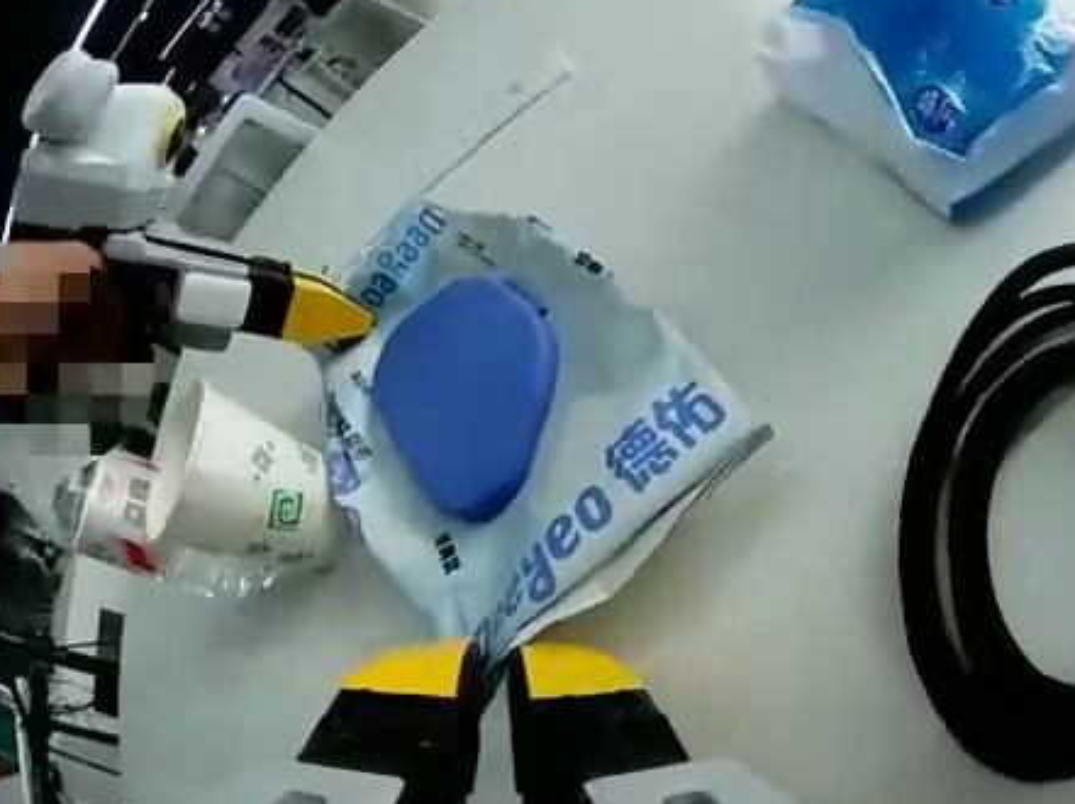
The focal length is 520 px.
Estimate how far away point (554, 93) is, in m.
0.298
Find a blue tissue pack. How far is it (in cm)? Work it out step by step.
Position in the image: (469, 364)
Edges: (428, 498), (497, 280)
Span in pixels = sqrt((497 - 428)^2 + (498 - 280)^2) = 229 px
Real span ≈ 8.6 cm
Distance = focal length * real span / span in pixels = 520 * 8.6 / 229 = 19.5 cm
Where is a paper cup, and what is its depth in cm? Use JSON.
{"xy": [240, 488], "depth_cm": 20.2}
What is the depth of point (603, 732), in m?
0.069
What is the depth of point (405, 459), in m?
0.194
